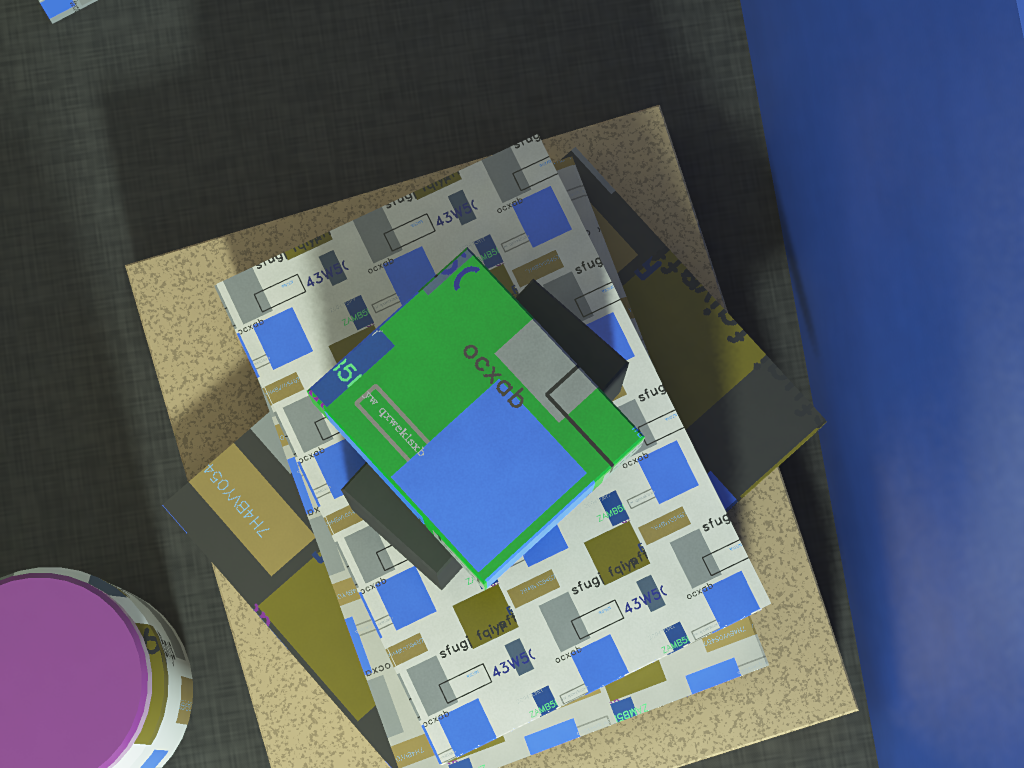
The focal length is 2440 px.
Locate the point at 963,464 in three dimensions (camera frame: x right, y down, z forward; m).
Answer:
(0.137, 0.024, 0.738)

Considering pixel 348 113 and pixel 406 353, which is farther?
pixel 348 113

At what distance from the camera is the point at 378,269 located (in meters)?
0.904

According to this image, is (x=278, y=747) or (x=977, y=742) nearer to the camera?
(x=977, y=742)

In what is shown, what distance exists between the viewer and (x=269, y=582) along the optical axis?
37.30 inches

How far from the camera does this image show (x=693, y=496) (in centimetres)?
89.1

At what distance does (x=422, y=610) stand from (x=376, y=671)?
0.043 metres

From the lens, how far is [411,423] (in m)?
0.799

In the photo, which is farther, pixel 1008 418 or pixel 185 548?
pixel 185 548

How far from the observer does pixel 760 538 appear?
966mm

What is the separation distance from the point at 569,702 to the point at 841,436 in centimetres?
15.4

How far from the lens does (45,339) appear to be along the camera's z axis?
102.2 cm

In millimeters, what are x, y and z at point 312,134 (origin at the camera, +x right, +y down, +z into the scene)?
(-85, -106, 1037)

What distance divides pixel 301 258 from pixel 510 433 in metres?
0.146

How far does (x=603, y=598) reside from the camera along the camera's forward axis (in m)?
0.885

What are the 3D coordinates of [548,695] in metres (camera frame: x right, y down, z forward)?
(0.013, 0.112, 0.880)

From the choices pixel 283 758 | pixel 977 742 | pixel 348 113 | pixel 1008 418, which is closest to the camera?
pixel 1008 418

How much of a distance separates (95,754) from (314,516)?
4.73 inches

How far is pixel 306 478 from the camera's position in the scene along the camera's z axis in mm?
893

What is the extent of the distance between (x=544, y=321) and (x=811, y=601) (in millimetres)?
199

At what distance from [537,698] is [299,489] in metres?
0.124

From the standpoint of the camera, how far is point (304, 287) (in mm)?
903

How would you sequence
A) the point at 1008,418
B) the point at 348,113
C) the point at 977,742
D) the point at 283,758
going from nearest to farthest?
the point at 1008,418 < the point at 977,742 < the point at 283,758 < the point at 348,113
